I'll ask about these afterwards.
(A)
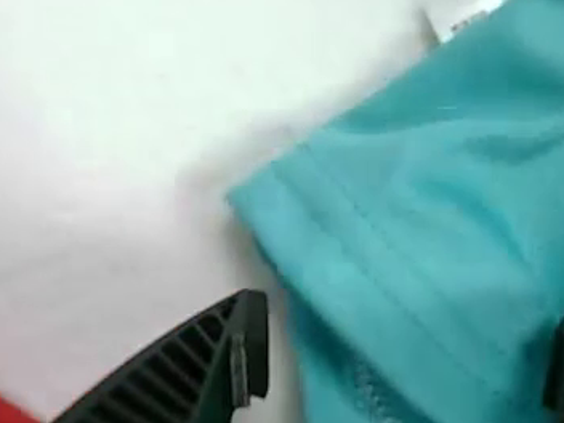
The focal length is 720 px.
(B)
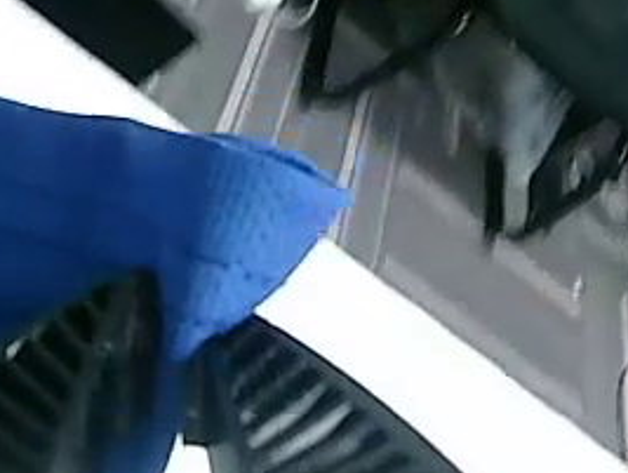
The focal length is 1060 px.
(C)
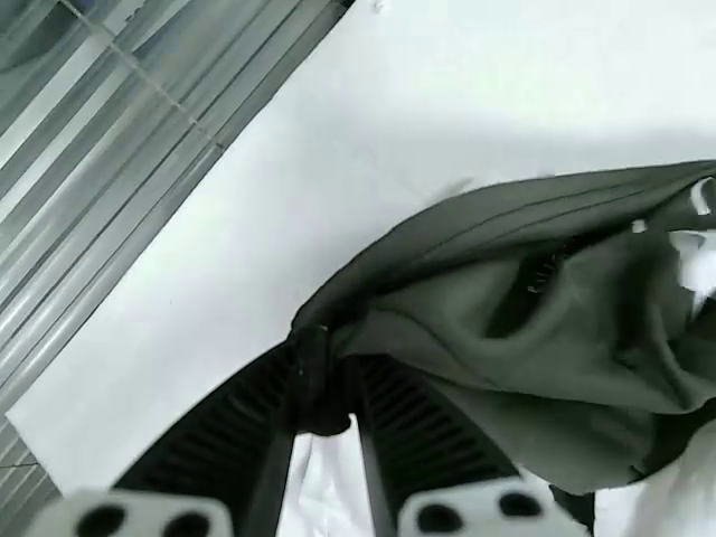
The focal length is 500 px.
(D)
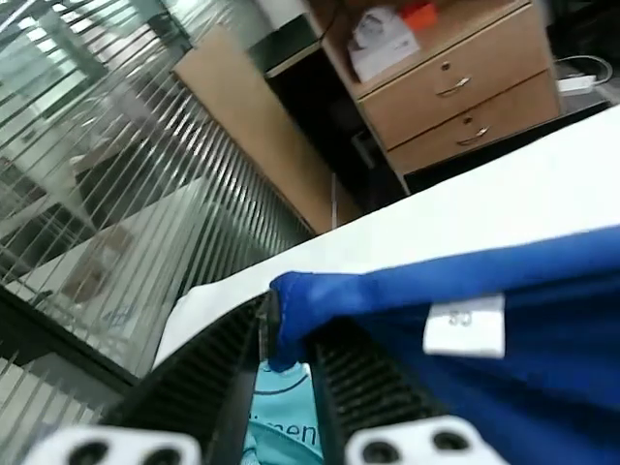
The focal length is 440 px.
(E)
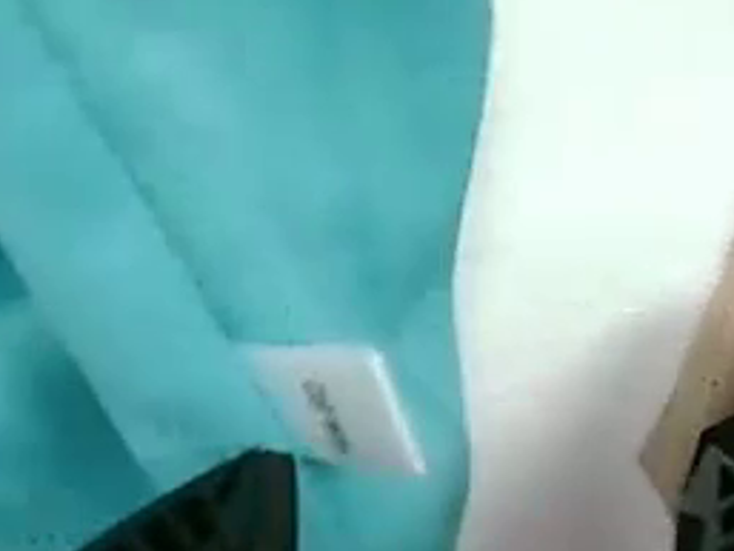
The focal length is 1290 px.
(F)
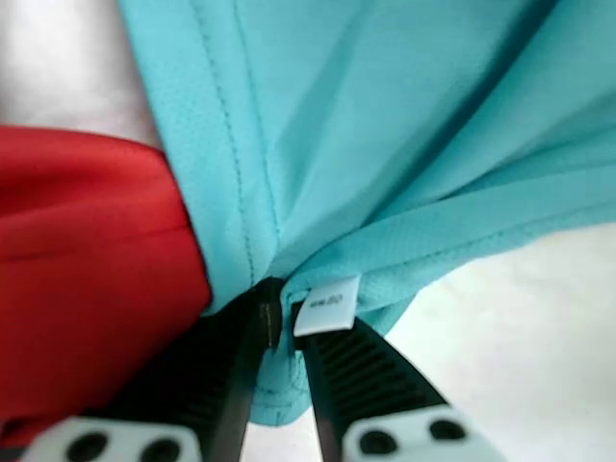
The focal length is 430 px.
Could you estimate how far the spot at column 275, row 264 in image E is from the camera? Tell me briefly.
Roughly 0.163 m from the viewpoint.
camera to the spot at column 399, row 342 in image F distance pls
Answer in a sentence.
It's about 0.138 m away.
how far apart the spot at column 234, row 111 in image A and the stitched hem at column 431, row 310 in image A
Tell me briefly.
0.062 m
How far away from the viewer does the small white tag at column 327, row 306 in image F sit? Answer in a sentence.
It's about 0.112 m away.
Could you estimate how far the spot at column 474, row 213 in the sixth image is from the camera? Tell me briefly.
0.113 m.
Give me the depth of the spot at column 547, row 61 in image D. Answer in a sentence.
The camera is 1.312 m from the spot at column 547, row 61 in image D.
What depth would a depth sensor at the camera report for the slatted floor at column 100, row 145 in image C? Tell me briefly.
Maybe 0.342 m.
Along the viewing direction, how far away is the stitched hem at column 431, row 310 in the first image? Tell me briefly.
Somewhere near 0.133 m.
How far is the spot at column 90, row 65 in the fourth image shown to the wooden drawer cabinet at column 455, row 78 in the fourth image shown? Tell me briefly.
~1.041 m
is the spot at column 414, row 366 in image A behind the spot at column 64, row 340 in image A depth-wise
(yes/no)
no
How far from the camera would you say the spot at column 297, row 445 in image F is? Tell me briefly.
Looks like 0.159 m.
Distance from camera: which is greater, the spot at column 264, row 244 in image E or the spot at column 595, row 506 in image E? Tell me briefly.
Probably the spot at column 595, row 506 in image E.
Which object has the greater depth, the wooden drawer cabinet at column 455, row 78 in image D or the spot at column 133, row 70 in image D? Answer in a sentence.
I'd go with the wooden drawer cabinet at column 455, row 78 in image D.
